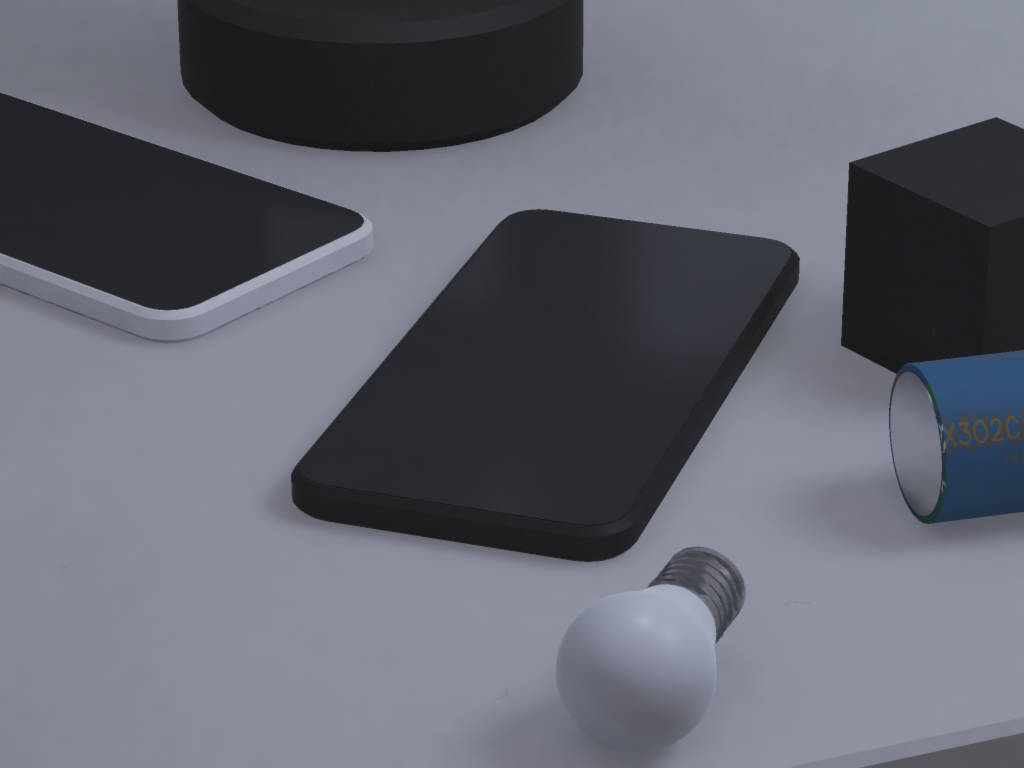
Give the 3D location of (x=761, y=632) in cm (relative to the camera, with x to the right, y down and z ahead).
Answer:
(4.8, 4.8, 68.4)

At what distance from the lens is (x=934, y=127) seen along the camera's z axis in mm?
918

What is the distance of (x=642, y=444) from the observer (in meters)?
0.737

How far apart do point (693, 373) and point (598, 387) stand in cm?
2.2

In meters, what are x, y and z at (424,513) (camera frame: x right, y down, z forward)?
(-0.018, 0.026, 0.714)

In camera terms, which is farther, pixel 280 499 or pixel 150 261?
pixel 150 261

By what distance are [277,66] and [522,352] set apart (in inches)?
5.99

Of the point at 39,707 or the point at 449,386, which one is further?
the point at 449,386

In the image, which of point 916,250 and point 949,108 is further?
point 949,108

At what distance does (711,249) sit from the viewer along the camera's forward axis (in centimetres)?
82.8

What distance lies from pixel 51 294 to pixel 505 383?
0.392 ft

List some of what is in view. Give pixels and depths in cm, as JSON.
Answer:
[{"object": "phone", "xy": [551, 386], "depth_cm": 76.2}]

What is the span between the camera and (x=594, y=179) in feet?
2.910

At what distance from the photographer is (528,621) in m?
0.688

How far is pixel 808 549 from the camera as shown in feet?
2.341

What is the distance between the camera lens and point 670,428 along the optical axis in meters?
0.744

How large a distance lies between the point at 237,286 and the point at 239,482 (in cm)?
8.2

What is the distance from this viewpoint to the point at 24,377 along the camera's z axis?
0.785 meters
